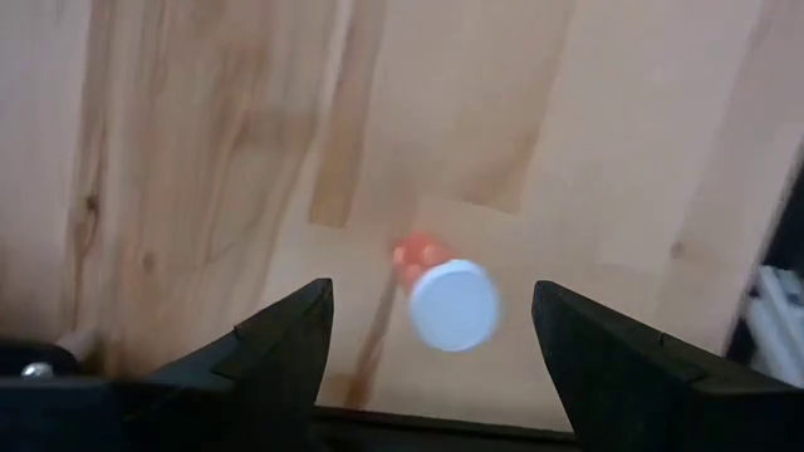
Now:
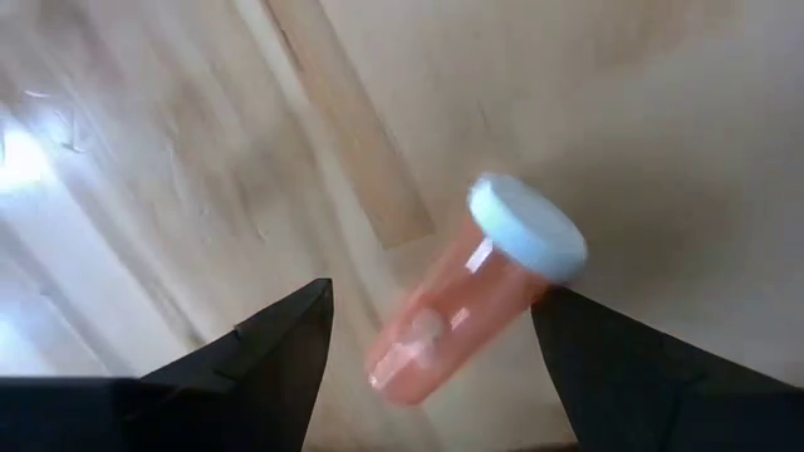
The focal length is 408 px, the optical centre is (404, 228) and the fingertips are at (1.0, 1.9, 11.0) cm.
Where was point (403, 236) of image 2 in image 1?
[325, 221]
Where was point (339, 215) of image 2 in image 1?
[296, 184]
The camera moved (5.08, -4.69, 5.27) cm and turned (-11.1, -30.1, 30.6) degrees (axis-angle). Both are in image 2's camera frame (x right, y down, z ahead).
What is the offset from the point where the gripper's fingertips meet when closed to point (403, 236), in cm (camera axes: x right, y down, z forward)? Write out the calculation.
Match in image 1: (325, 221)
Lens distortion: small
Without the rotation = (325, 221) rotated by (11.1, 30.1, -30.6) degrees = (522, 126)
Shift in x = 522 − 403 = 119 px
Pixels from centre = 522 − 404 = 118 px
Depth = (focal length × move right − pixels from centre × move ahead) ÷ shift = (408 × 5.08 − 118 × 5.27) ÷ 119 = (2072.64 − 621.86) ÷ 119 = 1450.78 ÷ 119 = 12.2 cm
Right of the camera = (x − centre x) × depth ÷ focal length = (403 − 404) × 12.2 ÷ 408 = 0.0 cm
Down from the camera = (y − centre y) × depth ÷ focal length = (236 − 228) × 12.2 ÷ 408 = 0.2 cm
Offset = (right, down, depth) − fingertips = (0.0, 0.2, 12.2) − (1.0, 1.9, 11.0) = (-1.0, -1.7, 1.2) cm
Between the fingers? no
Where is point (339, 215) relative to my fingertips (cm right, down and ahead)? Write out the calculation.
Match in image 1: (296, 184)
Lens distortion: small
Without the rotation = (296, 184) rotated by (11.1, 30.1, -30.6) degrees = (476, 110)
Shift in x = 476 − 339 = 137 px
Pixels from centre = 476 − 404 = 72 px
Depth = (focal length × move right − pixels from centre × move ahead) ÷ shift = (408 × 5.08 − 72 × 5.27) ÷ 137 = (2072.64 − 379.44) ÷ 137 = 1693.2 ÷ 137 = 12.4 cm
Right of the camera = (x − centre x) × depth ÷ focal length = (339 − 404) × 12.4 ÷ 408 = -2.0 cm
Down from the camera = (y − centre y) × depth ÷ focal length = (215 − 228) × 12.4 ÷ 408 = -0.4 cm
Offset = (right, down, depth) − fingertips = (-2.0, -0.4, 12.4) − (1.0, 1.9, 11.0) = (-3.0, -2.3, 1.4) cm
Between the fingers? no
